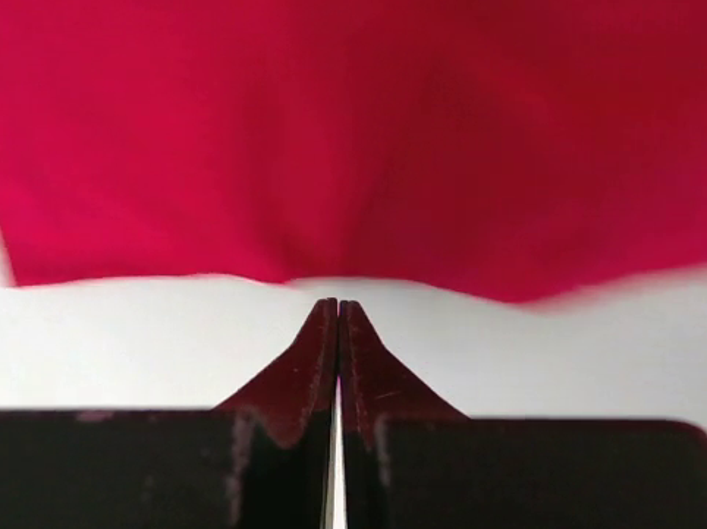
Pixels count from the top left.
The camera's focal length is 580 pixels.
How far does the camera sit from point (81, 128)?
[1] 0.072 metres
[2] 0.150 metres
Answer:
[2] 0.150 metres
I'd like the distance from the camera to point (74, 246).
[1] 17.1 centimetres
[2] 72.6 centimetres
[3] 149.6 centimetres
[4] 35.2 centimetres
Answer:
[1] 17.1 centimetres
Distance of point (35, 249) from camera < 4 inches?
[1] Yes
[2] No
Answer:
[2] No
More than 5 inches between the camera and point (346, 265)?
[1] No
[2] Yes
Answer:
[2] Yes
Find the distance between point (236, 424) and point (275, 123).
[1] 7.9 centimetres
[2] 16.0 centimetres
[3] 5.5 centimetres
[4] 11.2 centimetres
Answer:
[4] 11.2 centimetres
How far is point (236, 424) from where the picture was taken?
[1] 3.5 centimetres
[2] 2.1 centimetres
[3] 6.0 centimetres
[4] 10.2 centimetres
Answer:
[1] 3.5 centimetres
